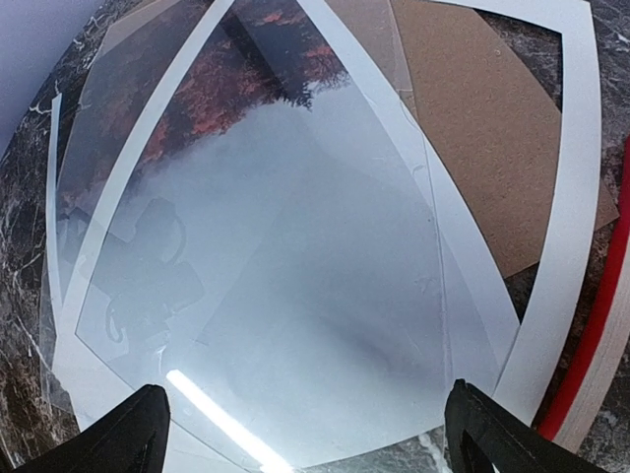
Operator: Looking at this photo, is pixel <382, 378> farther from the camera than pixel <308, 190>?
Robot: no
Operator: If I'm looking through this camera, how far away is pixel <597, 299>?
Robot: approx. 117 millimetres
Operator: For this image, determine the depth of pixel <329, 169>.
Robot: approx. 171 millimetres
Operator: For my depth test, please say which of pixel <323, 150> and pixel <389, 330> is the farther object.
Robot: pixel <323, 150>
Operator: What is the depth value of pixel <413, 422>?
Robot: approx. 131 millimetres
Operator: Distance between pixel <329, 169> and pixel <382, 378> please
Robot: approx. 105 millimetres
